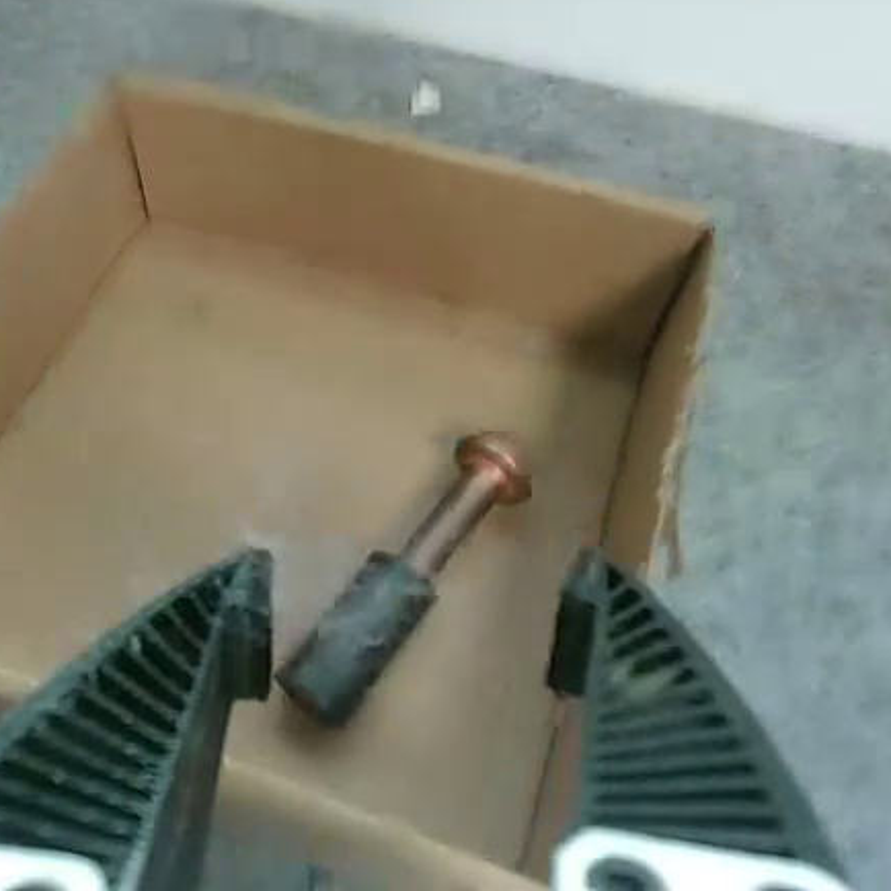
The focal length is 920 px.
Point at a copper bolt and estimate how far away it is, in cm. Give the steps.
Location: (489, 458)
Edge pixels: (444, 565), (509, 437)
Apparent span = sqrt((509 - 444)**2 + (565 - 437)**2) = 144 px
Real span ~ 3.5 cm
Depth = focal length * real span / apparent span = 920 * 3.5 / 144 = 22.4 cm
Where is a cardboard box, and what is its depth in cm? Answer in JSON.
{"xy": [228, 331], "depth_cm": 25.7}
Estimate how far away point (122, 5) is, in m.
0.350
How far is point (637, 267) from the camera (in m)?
0.224
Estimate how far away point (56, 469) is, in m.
0.233
